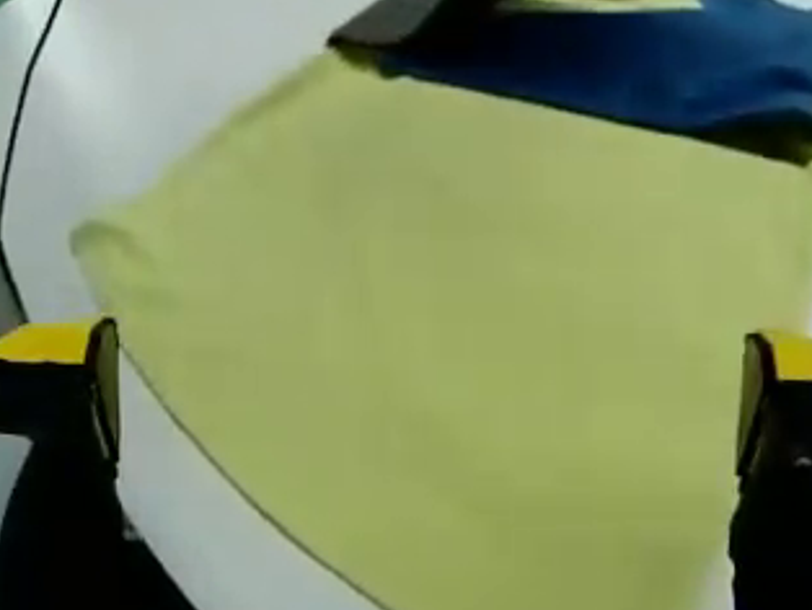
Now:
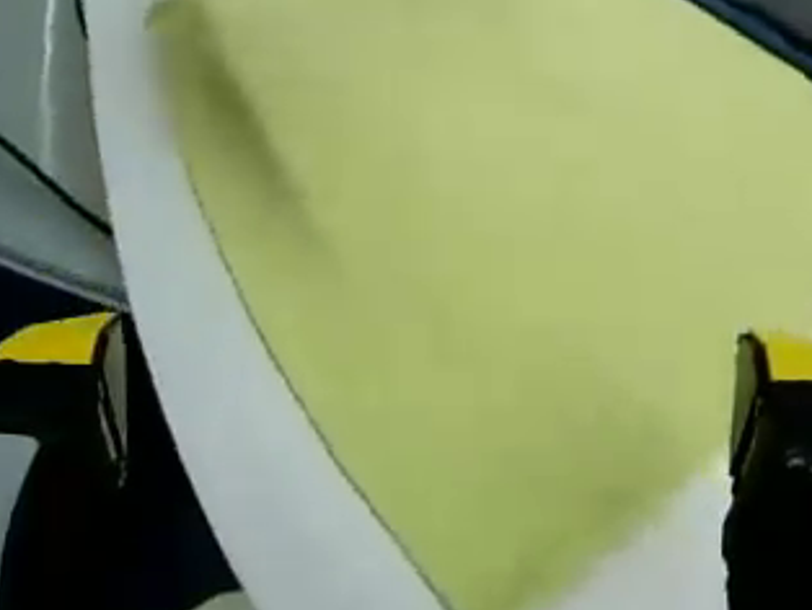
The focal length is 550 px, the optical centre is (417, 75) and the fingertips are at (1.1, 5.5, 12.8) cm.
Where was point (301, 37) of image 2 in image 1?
[221, 239]
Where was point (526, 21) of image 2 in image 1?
[427, 174]
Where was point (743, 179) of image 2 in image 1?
[668, 248]
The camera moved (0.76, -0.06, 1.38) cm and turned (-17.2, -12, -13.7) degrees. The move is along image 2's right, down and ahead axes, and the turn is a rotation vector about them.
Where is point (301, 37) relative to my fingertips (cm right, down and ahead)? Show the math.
In image 1: (221, 239)
Lens distortion: too large to triangulate
Depth by eye: about 28.6 cm
Right of the camera = (x - centre x) * depth / focal length = (301 - 417) * 28.6 / 550 = -6.0 cm
Down from the camera = (y - centre y) * depth / focal length = (37 - 75) * 28.6 / 550 = -2.0 cm
Offset = (right, down, depth) - fingertips = (-6.0, -2.0, 28.6) - (1.1, 5.5, 12.8) = (-7.1, -7.5, 15.8) cm
Between the fingers? no
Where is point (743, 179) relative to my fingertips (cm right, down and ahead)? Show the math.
In image 1: (668, 248)
Lens distortion: too large to triangulate
Depth by eye: about 17.8 cm
Right of the camera: about 12.3 cm
Down from the camera: about 3.9 cm
Offset = (right, down, depth) - fingertips = (12.3, 3.9, 17.8) - (1.1, 5.5, 12.8) = (11.2, -1.6, 5.0) cm
Between the fingers? no
